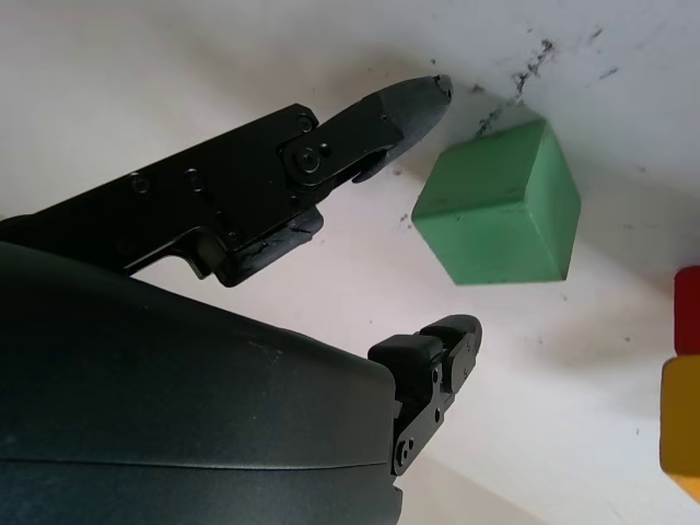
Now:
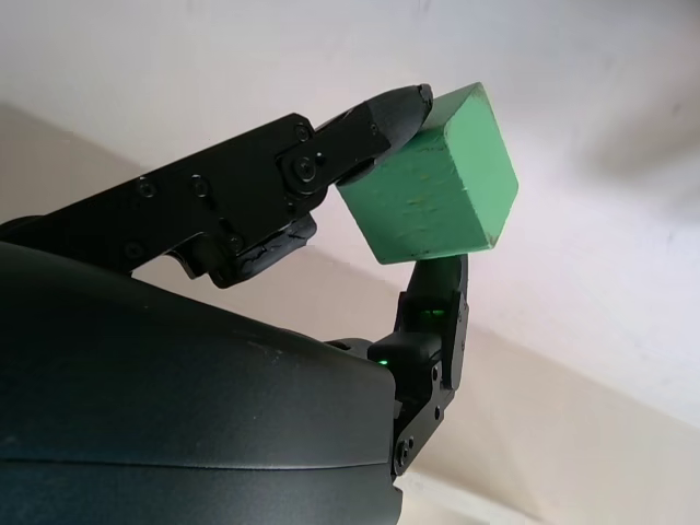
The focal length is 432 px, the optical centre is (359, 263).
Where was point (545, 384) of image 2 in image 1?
out of view
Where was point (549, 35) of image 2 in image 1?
hidden
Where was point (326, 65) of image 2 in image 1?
[311, 254]
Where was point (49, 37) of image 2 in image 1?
[62, 189]
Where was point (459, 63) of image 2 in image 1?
[432, 275]
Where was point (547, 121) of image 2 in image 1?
[512, 328]
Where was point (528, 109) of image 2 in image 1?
[495, 316]
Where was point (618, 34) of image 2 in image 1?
[568, 281]
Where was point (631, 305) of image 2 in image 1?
[607, 481]
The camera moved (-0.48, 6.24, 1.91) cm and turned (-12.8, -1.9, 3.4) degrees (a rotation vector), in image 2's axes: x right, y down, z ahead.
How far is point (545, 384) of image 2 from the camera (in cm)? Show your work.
Match in image 1: out of view, so can't triangulate
Depth by eye ≈ 82.5 cm
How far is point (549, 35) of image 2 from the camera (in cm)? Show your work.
Match in image 1: hidden, so can't triangulate
Depth by eye ≈ 22.1 cm
